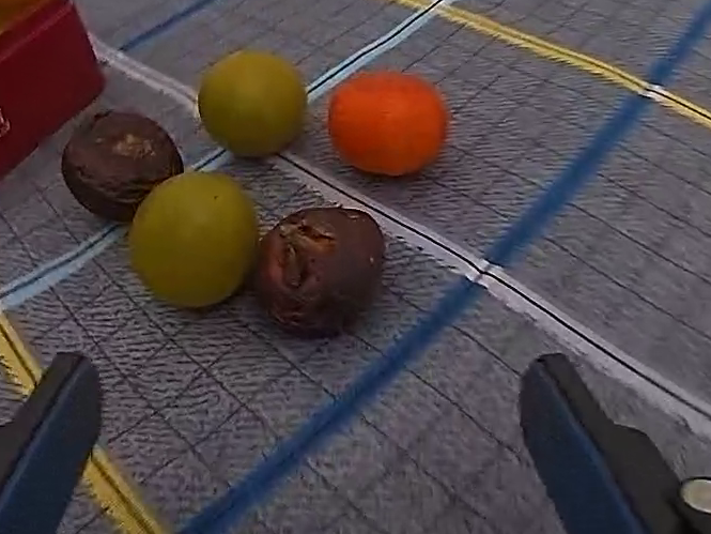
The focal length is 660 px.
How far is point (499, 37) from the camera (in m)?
0.26
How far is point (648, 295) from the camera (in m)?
0.16
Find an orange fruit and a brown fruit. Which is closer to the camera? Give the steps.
Orange fruit: pixel (387, 123), depth ≈ 19.4 cm
Brown fruit: pixel (322, 259), depth ≈ 16.5 cm
Compare the depths: 16.5 < 19.4
Answer: brown fruit
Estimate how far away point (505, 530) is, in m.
0.12
